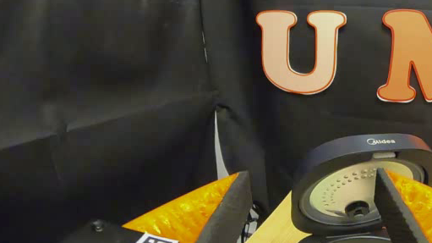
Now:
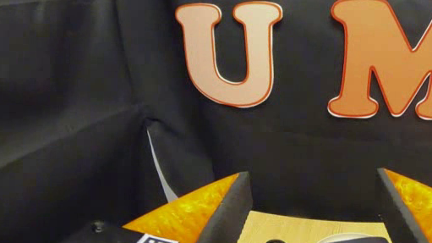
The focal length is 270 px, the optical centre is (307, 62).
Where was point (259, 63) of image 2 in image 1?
[325, 58]
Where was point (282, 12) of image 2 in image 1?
[346, 19]
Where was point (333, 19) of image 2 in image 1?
[384, 25]
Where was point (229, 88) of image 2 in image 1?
[298, 78]
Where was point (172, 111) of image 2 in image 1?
[239, 101]
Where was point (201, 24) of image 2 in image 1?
[279, 26]
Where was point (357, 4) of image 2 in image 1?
[401, 15]
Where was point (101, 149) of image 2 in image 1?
[177, 124]
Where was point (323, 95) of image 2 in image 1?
[374, 83]
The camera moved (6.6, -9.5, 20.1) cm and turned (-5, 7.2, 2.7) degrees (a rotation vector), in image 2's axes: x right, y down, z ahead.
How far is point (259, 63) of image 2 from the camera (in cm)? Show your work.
Match in image 1: (325, 58)
Lens distortion: small
Corrected for the turn = (325, 58) rotated by (5, -7.2, -2.7) degrees = (290, 34)
Disparity in x = 290 - 259 = 31 px
Pixels from centre = 290 - 307 = -17 px
Depth = (focal length * move right - pixels from centre * move ahead) / disparity = (270 * 6.6 - (-17) * 20.1) / 31 = (1782 - (-341.7)) / 31 = 2123.7 / 31 = 68.5 cm
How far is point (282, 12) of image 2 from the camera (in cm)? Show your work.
Match in image 1: (346, 19)
Lens distortion: too large to triangulate
Estimated depth: about 63.4 cm
